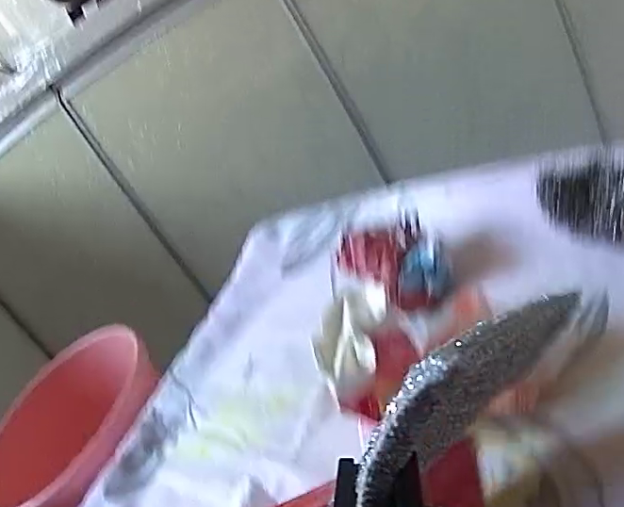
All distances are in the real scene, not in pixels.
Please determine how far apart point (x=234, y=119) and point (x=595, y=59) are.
Roughly 622 mm

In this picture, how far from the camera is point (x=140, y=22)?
Roughly 843 mm

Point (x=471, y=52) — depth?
Roughly 884 mm

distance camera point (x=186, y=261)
Roughly 1053 mm

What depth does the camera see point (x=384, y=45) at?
Roughly 879 mm

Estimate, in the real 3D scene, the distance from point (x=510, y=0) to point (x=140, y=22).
Roughly 583 mm

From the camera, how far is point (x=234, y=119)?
Roughly 931 mm

